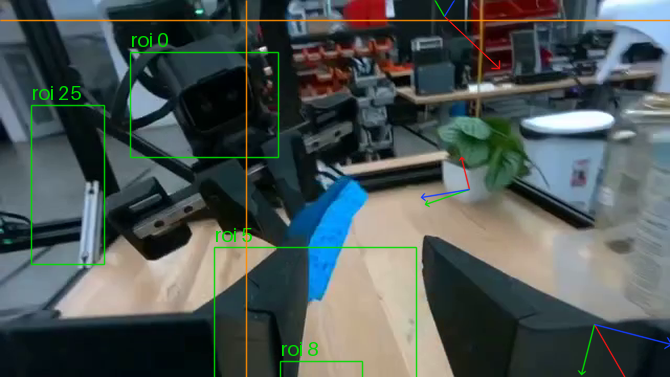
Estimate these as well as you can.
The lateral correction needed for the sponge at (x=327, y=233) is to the left.
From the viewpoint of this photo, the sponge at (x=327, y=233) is 150 mm away.
